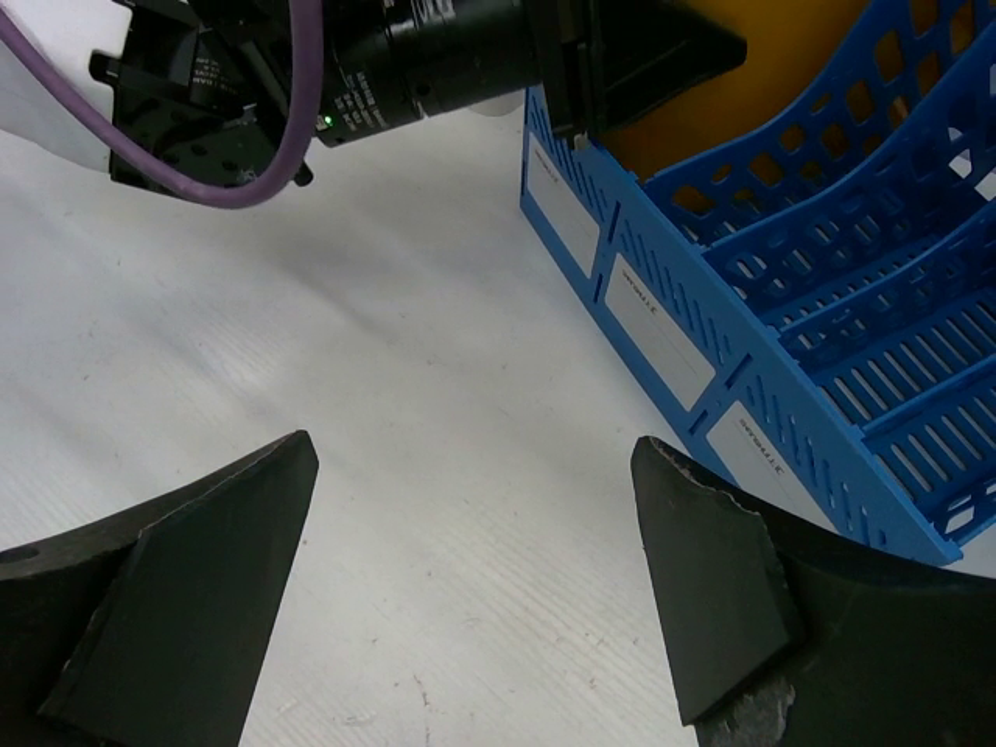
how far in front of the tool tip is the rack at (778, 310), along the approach around 0.211 meters
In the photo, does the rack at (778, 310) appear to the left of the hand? no
